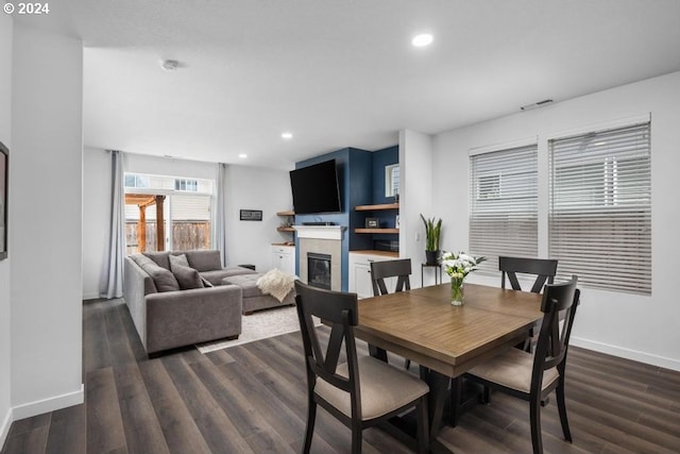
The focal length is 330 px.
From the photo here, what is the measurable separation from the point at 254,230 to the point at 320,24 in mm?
5769

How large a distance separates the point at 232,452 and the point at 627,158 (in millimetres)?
4067

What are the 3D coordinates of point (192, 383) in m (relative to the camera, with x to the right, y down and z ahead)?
(-1.19, 1.26, 2.63)

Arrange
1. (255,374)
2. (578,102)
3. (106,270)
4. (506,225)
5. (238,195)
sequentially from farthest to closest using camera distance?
1. (238,195)
2. (106,270)
3. (506,225)
4. (578,102)
5. (255,374)

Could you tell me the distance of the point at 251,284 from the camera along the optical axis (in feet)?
15.5

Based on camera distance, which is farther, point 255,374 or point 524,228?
point 524,228

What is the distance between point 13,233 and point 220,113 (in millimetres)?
2351

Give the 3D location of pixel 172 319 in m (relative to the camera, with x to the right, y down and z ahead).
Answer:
(-1.65, 0.91, 3.21)

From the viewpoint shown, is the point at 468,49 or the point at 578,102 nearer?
the point at 468,49

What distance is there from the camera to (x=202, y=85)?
10.2 feet

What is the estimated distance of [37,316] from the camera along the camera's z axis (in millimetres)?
2168

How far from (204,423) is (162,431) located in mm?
242

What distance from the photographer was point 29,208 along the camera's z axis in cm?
215

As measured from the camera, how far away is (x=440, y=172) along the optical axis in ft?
15.3

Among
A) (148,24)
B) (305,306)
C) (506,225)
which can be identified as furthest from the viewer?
(506,225)

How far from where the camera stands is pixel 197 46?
7.98ft

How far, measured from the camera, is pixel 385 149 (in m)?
5.55

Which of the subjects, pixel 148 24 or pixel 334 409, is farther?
pixel 148 24

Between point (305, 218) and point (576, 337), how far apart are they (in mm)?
4732

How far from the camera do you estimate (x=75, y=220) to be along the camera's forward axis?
91.0 inches

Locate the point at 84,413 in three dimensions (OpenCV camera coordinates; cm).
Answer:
(-172, 125, 220)

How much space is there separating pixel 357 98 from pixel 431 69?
87 cm

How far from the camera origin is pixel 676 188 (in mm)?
2832
